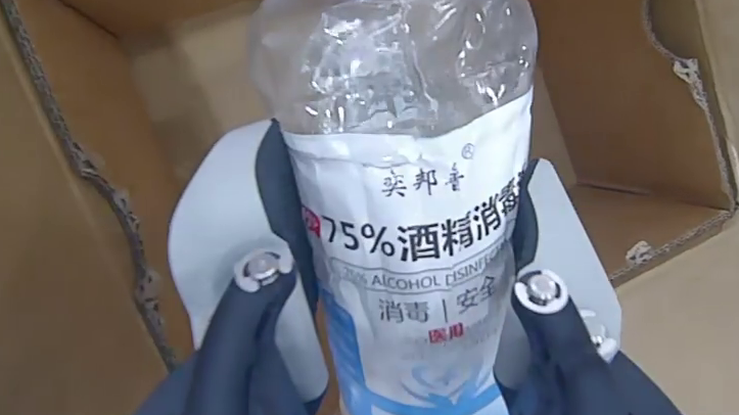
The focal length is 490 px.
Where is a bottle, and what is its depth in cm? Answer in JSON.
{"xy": [399, 35], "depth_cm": 9.4}
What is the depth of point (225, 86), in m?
0.342
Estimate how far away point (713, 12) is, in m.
0.260
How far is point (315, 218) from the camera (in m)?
0.115
